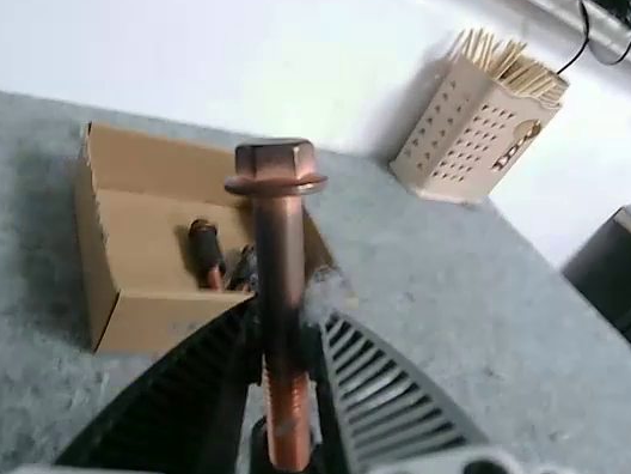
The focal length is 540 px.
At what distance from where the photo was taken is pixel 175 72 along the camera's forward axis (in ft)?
1.59

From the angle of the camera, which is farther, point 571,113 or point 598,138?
point 598,138

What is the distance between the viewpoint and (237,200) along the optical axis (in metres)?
0.45

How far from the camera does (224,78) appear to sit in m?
0.51

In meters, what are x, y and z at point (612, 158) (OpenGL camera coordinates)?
(0.531, 0.140, -0.981)

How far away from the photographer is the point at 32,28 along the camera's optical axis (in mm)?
407

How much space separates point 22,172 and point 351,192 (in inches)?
12.89

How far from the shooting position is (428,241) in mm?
584

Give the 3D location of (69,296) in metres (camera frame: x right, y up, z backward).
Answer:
(-0.140, -0.034, -0.305)

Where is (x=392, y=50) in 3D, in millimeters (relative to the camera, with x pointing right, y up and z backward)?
(83, 200, -582)

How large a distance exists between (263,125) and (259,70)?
0.07 m

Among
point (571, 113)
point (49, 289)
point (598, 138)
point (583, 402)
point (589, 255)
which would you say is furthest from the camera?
point (589, 255)

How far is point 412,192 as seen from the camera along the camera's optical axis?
667 millimetres

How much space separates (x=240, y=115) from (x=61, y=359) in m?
0.34

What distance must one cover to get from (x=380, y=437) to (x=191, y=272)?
0.30 metres

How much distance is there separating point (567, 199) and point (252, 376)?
1.02 metres

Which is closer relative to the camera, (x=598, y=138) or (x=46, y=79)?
(x=46, y=79)

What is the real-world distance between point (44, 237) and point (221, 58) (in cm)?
24.9

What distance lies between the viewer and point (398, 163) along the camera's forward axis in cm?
68.7

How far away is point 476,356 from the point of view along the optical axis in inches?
17.88

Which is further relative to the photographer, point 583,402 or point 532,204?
point 532,204

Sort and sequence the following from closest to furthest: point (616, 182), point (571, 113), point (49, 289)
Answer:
point (49, 289) < point (571, 113) < point (616, 182)

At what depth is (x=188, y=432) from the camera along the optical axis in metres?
0.09
